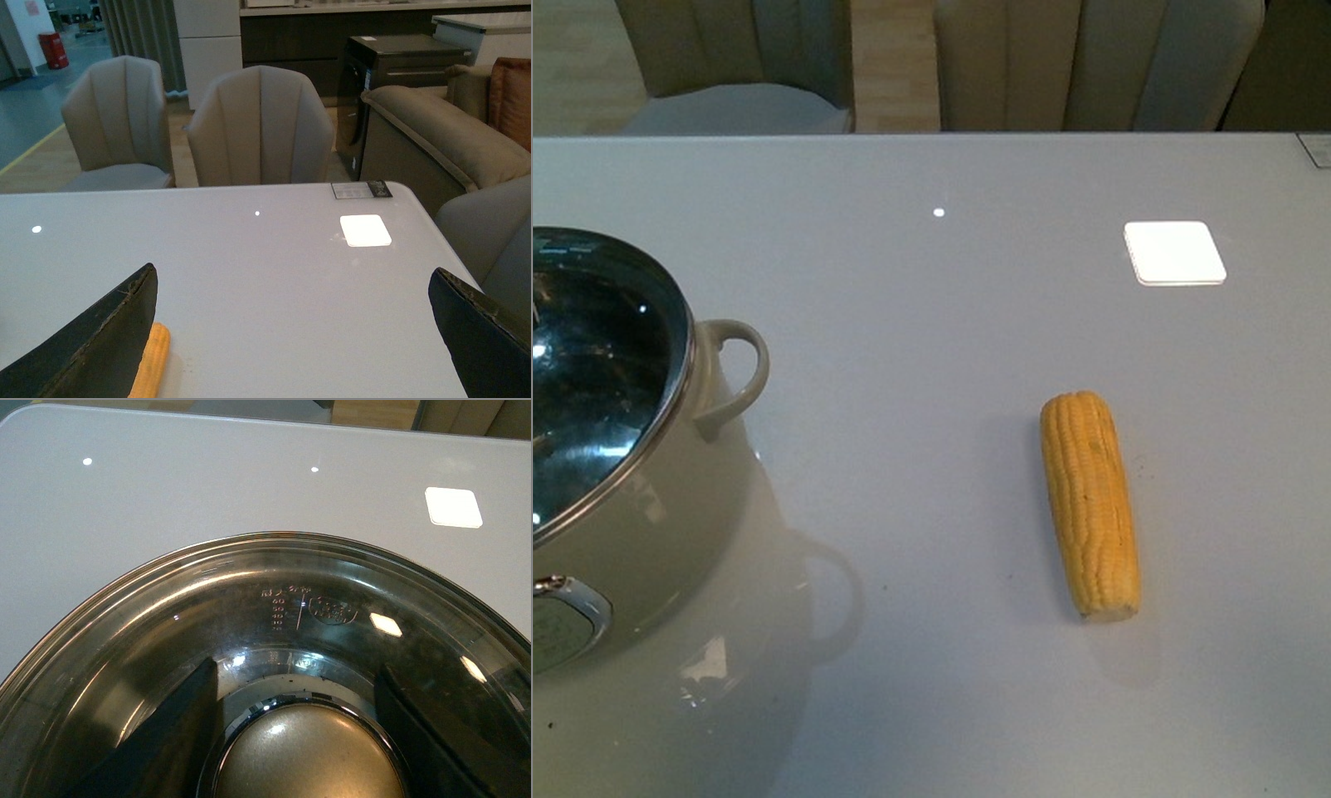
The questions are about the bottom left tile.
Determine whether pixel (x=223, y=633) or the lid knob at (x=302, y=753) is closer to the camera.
The lid knob at (x=302, y=753) is nearer the lens.
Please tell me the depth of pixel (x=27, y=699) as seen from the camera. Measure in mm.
Maybe 127 mm.
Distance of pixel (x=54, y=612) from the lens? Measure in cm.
It's about 32.1 cm away.
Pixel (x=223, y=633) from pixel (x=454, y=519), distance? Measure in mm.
Somewhere around 360 mm.
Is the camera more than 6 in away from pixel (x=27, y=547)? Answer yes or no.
yes
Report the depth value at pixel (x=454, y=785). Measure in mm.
64 mm from the camera.
